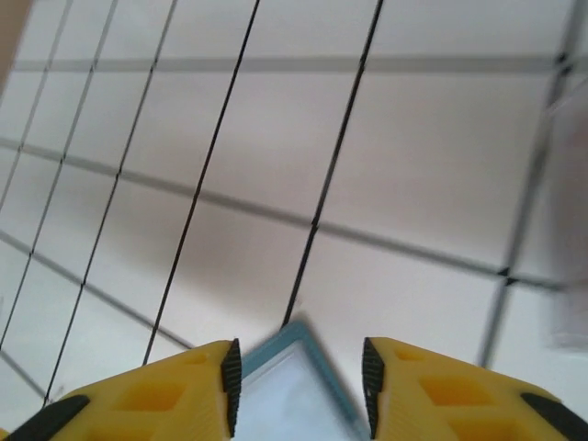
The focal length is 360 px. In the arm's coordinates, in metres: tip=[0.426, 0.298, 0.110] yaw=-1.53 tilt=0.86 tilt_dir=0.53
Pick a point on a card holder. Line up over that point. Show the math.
Card holder: at (302, 376)
Where the gripper would land: (399, 340)
Error right in the image ~ -0.054 m
Error up in the image ~ -0.019 m
Image right, in the arm's axes = (cos(yaw), sin(yaw)) = (cos(-1.53), sin(-1.53)) = (0.041, -0.999)
Image up, in the arm's axes = (-sin(yaw), cos(yaw)) = (0.999, 0.041)
Move = error right * image right + error up * image up = -0.054 * (0.041, -0.999) + (-0.019) * (0.999, 0.041) = (-0.021, 0.053) m
Goal = tip + move = (0.426, 0.298) + (-0.021, 0.053) = (0.405, 0.351) m
Length of the move = sqrt((-0.021)**2 + 0.053**2) = 0.057 m
Lined up before moving (within 0.02 m)? 0.057 >= 0.02, so no
